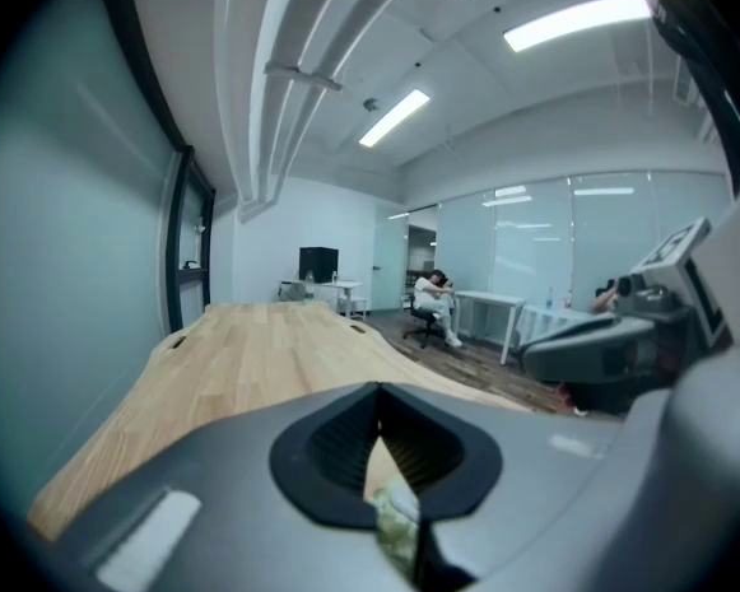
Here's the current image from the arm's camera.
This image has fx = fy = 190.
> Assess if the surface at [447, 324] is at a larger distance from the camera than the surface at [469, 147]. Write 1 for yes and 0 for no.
0
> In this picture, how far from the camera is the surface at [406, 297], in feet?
roughly 15.1 feet
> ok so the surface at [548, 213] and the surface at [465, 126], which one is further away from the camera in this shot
the surface at [465, 126]
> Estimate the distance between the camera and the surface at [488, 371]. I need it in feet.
roughly 6.3 feet
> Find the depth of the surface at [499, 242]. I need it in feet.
roughly 8.7 feet
